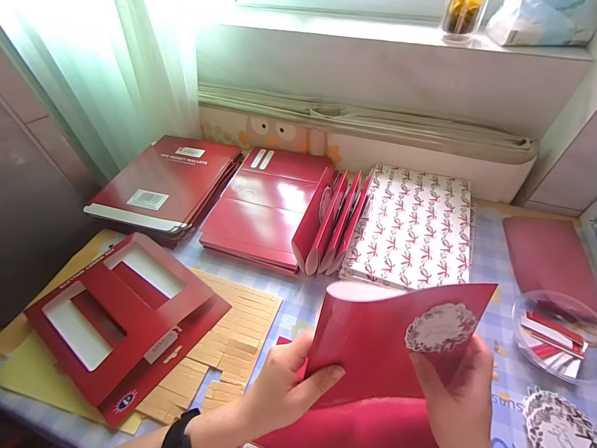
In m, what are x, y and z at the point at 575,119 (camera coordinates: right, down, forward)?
(0.438, -0.165, 0.471)

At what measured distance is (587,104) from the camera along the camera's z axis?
449mm

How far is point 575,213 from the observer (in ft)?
1.764

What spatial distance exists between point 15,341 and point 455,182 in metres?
0.744

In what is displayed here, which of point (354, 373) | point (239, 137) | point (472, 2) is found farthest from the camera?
point (239, 137)

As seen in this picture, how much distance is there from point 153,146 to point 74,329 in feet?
1.400

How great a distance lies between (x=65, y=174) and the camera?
58.6 centimetres

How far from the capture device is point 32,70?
2.650 ft

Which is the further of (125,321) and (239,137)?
(239,137)

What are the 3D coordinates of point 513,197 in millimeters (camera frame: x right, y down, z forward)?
(413, -51, 572)

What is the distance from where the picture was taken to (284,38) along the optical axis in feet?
2.039

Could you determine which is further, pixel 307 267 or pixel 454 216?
pixel 454 216

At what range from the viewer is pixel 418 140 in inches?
21.32

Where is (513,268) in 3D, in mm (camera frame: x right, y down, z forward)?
(345, 72, 478)

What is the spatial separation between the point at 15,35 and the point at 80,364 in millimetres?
904

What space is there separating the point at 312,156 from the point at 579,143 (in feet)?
1.470

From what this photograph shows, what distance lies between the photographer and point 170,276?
0.476 metres

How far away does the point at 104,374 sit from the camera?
0.366m

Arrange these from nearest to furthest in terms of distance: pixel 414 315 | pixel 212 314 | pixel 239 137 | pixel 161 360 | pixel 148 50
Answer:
pixel 414 315
pixel 161 360
pixel 212 314
pixel 148 50
pixel 239 137

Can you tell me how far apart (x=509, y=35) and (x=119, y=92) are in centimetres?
78.1

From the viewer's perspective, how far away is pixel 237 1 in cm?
66.7

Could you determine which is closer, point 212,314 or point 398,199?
point 212,314

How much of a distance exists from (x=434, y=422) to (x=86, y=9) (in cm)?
116.7
